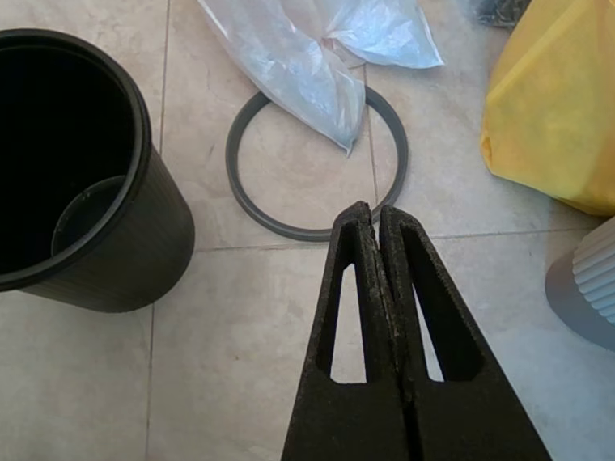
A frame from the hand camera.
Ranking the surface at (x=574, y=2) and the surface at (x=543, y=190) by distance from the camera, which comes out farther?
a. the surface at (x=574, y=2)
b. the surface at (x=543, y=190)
b.
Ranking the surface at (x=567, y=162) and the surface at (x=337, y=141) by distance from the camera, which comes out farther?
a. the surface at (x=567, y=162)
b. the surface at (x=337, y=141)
b.
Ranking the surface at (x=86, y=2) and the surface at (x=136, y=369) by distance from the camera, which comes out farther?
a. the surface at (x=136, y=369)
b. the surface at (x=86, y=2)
b.
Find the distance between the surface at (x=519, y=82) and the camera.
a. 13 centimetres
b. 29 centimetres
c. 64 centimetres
c.
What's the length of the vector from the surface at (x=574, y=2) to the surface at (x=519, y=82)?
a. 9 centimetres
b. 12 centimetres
b.
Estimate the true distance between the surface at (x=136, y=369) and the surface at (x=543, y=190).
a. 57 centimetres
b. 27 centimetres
a.
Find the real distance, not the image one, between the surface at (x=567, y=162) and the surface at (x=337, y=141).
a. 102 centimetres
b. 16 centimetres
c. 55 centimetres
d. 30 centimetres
d.
